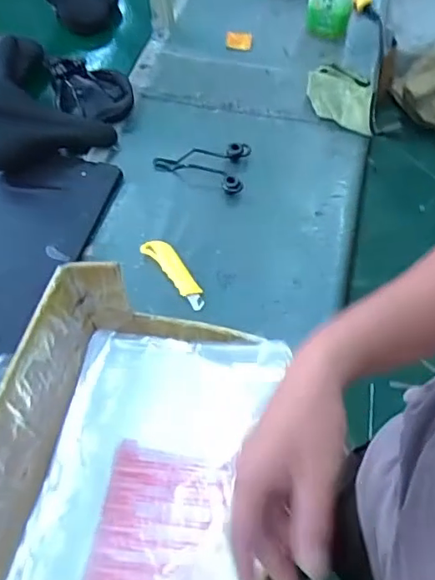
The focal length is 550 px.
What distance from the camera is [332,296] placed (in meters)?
0.897

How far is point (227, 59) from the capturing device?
1220mm

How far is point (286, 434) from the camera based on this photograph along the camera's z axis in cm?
39.7

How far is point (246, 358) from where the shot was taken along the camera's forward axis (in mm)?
751

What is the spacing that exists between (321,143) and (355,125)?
3.00 inches

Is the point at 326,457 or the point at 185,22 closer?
the point at 326,457

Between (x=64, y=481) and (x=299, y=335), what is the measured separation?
395 mm

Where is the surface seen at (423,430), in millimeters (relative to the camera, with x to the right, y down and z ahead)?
(166, 112, 439)

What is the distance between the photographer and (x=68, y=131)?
1.016 m

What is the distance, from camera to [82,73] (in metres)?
1.129

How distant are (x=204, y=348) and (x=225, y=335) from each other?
39 mm

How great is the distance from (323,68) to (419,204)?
0.888 m

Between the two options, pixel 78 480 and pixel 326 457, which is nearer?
pixel 326 457

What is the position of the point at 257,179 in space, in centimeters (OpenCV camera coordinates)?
(7.5, -20.6, 100.6)

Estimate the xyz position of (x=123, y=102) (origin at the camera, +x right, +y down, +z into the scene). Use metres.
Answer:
(-0.190, -0.381, 1.097)

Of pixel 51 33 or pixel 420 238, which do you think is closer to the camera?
pixel 51 33

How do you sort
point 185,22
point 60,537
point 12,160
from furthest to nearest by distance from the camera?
1. point 185,22
2. point 12,160
3. point 60,537

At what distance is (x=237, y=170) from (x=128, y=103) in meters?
0.289

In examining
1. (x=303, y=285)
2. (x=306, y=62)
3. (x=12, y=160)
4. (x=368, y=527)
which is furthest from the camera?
(x=306, y=62)

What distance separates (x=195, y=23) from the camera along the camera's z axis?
1.312 m

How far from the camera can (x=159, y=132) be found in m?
1.112

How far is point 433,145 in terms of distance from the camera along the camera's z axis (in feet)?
6.130

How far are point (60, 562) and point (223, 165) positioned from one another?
0.693 m
